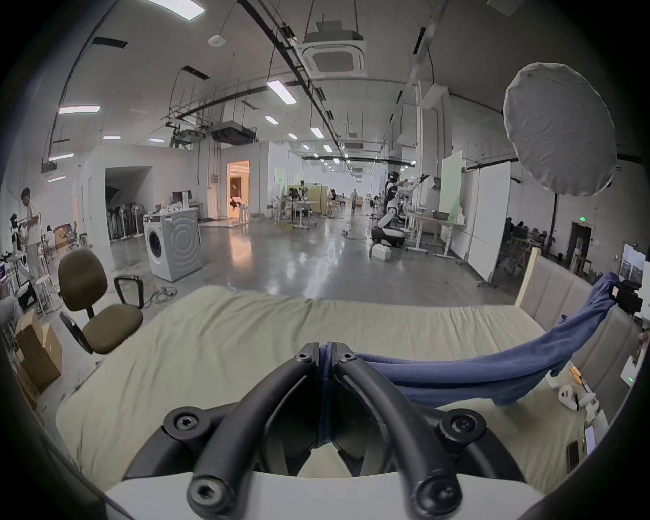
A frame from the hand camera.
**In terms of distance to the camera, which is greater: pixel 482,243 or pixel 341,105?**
Pixel 341,105 is more distant.

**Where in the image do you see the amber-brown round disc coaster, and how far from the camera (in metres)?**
I can't find the amber-brown round disc coaster in this picture.

